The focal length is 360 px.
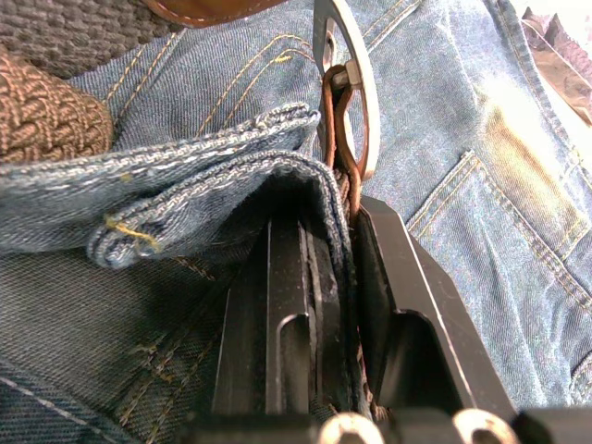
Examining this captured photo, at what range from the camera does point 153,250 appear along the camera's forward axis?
7.0cm

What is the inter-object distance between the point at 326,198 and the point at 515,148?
0.258 meters

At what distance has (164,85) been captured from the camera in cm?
12.7

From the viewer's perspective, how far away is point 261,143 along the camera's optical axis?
0.232ft

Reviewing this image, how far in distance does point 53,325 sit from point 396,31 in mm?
231

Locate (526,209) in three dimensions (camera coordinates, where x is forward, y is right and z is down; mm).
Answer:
(252, 161, -6)

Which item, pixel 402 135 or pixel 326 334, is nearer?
pixel 326 334

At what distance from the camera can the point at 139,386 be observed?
0.087m

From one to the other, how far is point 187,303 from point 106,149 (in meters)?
0.049

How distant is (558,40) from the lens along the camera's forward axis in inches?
15.29

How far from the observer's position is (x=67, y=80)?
0.112m

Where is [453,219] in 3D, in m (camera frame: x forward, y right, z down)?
(0.203, 0.088, 0.001)

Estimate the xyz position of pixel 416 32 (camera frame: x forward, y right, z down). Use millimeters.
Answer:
(231, 77, -119)

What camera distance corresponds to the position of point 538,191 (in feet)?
0.878

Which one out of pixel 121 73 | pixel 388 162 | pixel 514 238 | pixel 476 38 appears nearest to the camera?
pixel 121 73

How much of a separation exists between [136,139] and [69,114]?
0.030m

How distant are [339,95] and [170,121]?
6.5 centimetres

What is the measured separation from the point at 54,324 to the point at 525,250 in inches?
10.17

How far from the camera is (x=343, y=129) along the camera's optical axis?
0.084 meters

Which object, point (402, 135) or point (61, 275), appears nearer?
point (61, 275)

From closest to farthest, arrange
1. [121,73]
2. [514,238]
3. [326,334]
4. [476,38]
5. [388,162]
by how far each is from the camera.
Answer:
[326,334]
[121,73]
[388,162]
[514,238]
[476,38]

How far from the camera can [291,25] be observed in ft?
0.571

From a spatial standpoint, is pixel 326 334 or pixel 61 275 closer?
pixel 326 334
